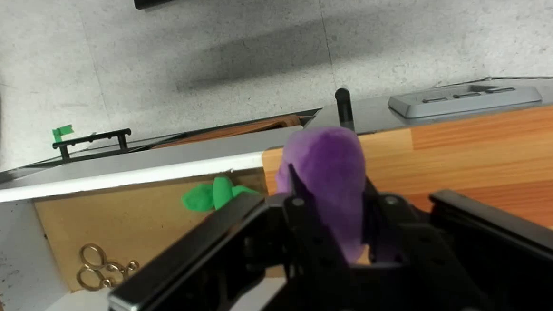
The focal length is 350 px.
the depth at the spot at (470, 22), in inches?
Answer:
28.7 inches
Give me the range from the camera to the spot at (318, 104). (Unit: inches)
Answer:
32.4 inches
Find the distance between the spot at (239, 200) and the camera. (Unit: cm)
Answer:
12.6 centimetres
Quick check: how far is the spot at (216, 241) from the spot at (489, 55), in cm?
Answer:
81.6 centimetres
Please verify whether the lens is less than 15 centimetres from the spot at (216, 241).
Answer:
yes
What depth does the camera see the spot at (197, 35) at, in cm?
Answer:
84.6 centimetres
